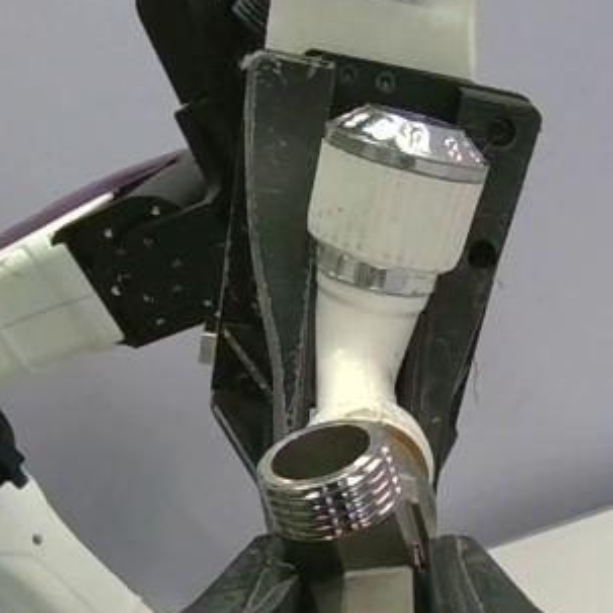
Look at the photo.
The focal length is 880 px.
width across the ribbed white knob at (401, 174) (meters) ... 0.036
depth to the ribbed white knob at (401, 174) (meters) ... 0.183
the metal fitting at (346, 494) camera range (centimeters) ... 12.5
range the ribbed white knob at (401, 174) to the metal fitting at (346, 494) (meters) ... 0.086
